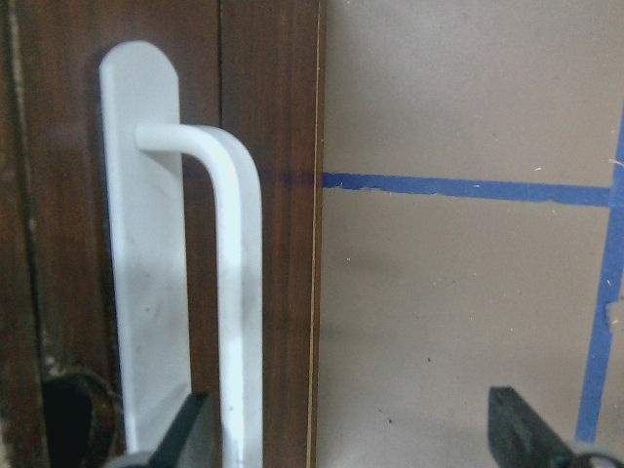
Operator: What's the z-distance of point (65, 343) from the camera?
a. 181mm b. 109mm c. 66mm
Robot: b
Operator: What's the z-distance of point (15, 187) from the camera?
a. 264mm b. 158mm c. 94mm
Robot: c
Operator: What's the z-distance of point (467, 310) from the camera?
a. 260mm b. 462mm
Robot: a
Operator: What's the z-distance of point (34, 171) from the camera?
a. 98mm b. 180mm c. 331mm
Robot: a
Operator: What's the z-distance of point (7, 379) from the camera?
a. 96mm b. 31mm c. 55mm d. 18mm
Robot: a
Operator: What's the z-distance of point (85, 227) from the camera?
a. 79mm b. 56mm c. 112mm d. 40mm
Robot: c
